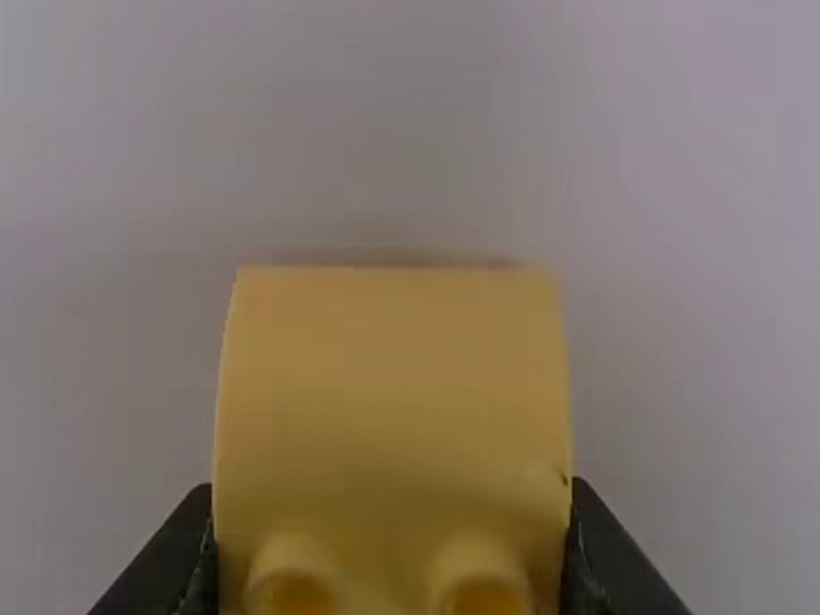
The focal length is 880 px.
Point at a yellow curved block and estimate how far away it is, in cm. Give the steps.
Pixel: (393, 422)
Opposite edges: (215, 507), (568, 507)
Apparent size = 568 − 215 = 353 px
True size ≈ 3.2 cm
Depth = focal length × true size ÷ apparent size = 880 × 3.2 ÷ 353 = 8.0 cm
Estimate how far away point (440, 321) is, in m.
0.086
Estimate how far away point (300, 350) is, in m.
0.084
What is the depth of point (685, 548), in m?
0.104
